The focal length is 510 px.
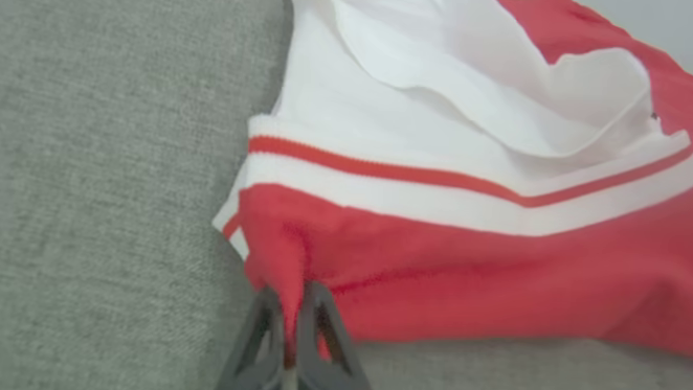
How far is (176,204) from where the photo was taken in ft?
0.42

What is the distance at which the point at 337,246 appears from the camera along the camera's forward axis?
0.12 meters

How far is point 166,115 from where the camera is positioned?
144 mm

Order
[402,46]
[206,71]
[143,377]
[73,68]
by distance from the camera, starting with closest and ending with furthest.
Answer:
1. [143,377]
2. [73,68]
3. [206,71]
4. [402,46]

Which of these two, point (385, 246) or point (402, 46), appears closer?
point (385, 246)

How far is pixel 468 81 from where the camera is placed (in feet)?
0.66

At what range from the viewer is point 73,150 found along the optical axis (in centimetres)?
12.4

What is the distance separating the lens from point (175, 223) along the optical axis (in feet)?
0.41

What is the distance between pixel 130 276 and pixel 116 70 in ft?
0.22

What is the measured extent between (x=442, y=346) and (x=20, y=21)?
0.494 feet

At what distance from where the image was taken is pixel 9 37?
0.458 ft

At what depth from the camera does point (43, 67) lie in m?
0.14

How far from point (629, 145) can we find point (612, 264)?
0.05m

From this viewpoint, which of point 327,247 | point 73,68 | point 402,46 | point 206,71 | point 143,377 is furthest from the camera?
point 402,46

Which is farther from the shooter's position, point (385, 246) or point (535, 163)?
point (535, 163)

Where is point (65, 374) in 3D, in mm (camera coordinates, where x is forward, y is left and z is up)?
(92, 56, -35)

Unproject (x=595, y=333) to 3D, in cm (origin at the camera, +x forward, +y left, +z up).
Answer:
(16.0, -7.6, -4.3)

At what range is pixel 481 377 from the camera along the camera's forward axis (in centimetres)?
13.5

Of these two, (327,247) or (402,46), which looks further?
(402,46)

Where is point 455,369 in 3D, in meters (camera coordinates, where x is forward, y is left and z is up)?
(0.133, -0.029, -0.046)

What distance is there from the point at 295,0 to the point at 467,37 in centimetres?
7.0

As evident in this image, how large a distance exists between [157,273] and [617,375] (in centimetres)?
13.9
